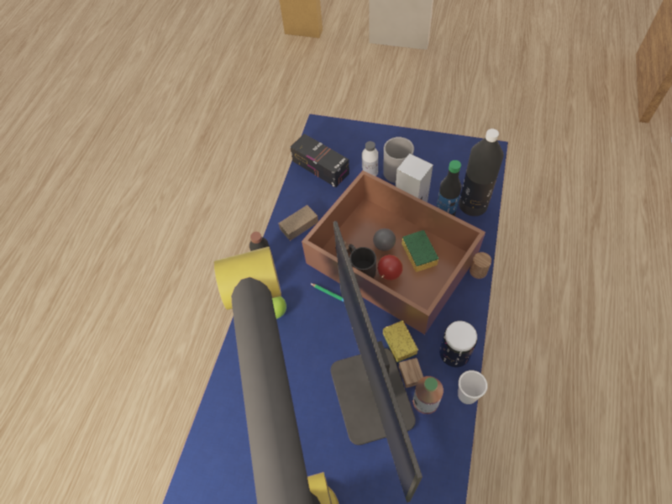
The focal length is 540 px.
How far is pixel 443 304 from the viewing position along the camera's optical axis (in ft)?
4.83

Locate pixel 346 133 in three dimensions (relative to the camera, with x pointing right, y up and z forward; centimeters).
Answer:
(3.6, 40.3, 183.8)

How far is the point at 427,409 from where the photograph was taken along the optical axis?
1.30 meters

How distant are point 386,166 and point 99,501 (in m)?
1.54

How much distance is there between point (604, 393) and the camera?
6.573 ft

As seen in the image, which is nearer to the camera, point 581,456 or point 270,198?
point 581,456

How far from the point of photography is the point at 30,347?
223.3 cm

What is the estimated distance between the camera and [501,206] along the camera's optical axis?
246.7 cm

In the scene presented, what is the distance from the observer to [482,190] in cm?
152.4

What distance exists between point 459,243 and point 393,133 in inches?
19.38

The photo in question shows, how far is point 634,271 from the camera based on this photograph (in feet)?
7.40

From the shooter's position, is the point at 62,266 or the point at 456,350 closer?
the point at 456,350

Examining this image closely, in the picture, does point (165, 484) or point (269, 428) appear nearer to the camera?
point (269, 428)

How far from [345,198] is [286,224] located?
0.645ft

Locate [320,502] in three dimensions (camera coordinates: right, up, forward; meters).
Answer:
(-0.031, -0.493, 1.058)

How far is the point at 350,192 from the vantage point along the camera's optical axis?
157.3cm

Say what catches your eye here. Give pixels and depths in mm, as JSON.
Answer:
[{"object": "sponge", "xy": [420, 250], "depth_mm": 1534}, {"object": "bottle", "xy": [427, 395], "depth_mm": 1244}, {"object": "ball", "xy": [384, 239], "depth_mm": 1533}]

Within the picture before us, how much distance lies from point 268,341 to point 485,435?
1.28 metres
